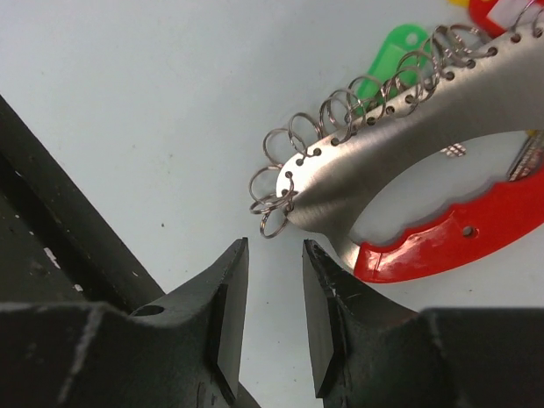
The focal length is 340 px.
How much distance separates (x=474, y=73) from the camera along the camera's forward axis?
0.526 feet

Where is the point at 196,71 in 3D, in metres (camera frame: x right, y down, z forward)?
(-0.040, -0.071, 0.185)

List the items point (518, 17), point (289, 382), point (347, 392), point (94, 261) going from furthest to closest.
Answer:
point (94, 261) > point (289, 382) > point (518, 17) > point (347, 392)

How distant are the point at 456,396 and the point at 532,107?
6.91 inches

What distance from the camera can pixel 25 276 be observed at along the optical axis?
0.214m

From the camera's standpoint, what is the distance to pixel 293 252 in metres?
0.186

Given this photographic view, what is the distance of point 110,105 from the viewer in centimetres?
19.7

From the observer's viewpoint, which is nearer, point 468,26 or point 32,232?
point 468,26

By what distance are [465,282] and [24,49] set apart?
278 millimetres

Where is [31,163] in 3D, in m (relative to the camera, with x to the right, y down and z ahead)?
(-0.152, -0.025, 0.217)

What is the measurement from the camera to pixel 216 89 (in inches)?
7.27

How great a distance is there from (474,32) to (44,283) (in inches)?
10.87

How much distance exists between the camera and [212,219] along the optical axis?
19.2cm

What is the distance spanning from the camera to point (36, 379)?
30 mm

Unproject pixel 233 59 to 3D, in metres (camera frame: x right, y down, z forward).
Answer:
(-0.020, -0.076, 0.181)

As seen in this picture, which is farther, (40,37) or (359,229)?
(40,37)

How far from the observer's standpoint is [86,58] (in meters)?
0.196

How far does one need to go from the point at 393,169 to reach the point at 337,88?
5.0 cm

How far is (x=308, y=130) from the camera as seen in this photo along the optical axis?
0.178 meters

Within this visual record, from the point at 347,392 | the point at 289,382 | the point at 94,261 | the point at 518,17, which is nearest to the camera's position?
the point at 347,392

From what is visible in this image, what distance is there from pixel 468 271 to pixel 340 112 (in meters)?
0.104

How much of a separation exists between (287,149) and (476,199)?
0.096 metres

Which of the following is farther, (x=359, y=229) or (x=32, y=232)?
(x=32, y=232)
